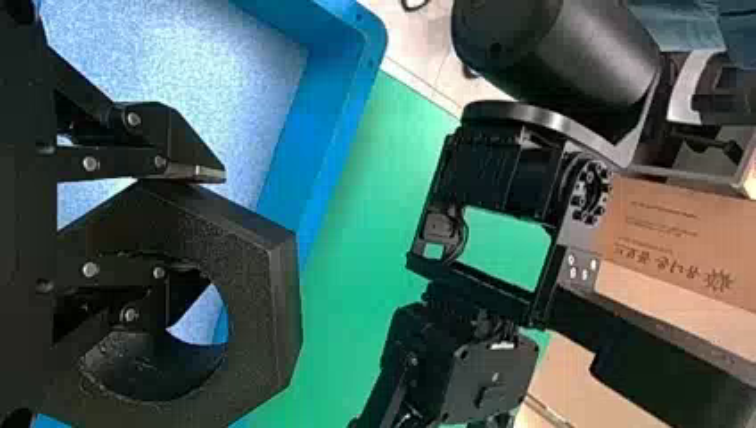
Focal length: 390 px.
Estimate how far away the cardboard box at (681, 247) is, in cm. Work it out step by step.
Physical size ~ 47.8 cm
Endpoints: (675, 283), (693, 190)
Size in pixels = sqrt((693 - 675)**2 + (283 - 190)**2) = 95 px
Distance from the camera = focal length * physical size / size in pixels = 390 * 47.8 / 95 = 196.2 cm
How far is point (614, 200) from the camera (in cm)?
216.7
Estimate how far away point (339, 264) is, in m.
0.49
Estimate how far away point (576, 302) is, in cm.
17.1
